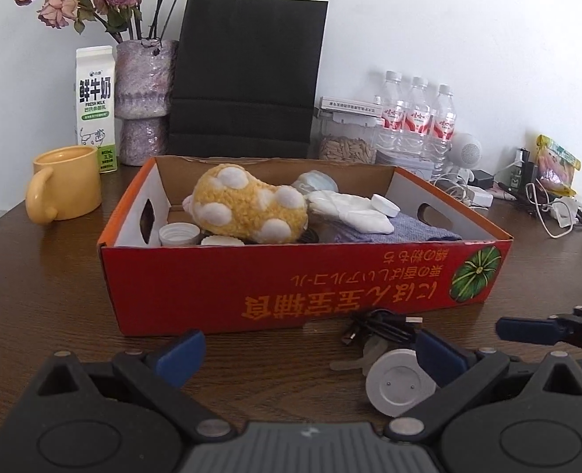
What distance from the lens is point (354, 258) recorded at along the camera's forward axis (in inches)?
8.28

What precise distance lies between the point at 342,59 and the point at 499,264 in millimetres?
529

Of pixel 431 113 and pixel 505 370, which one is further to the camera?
pixel 431 113

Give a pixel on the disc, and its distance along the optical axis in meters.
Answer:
[395, 382], 0.166 meters

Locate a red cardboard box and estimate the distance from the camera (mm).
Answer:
(313, 291), 216 mm

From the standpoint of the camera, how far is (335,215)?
0.901ft

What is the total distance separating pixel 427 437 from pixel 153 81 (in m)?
0.61

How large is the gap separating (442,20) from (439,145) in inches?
11.69

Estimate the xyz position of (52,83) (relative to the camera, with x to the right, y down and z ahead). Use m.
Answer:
(-0.566, -0.364, 0.563)

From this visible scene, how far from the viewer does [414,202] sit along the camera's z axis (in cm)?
40.0

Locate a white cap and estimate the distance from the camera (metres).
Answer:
[386,205], 0.305 metres

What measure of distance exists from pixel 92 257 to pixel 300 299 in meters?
0.22

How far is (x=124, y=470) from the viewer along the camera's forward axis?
0.04m

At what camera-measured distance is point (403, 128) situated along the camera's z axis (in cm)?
62.6

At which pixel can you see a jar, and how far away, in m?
(346, 141), 0.569 m

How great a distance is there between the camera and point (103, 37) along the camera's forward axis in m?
0.54

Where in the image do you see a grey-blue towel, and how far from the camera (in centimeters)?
(419, 229), 27.1 centimeters

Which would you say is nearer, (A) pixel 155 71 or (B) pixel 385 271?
(B) pixel 385 271

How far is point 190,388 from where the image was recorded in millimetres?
173

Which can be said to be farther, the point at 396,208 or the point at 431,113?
the point at 431,113

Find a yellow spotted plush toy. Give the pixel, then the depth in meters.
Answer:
(247, 207), 0.265 meters

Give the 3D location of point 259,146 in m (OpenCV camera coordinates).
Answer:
(-0.056, -0.159, 0.567)

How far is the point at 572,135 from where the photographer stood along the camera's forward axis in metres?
0.67
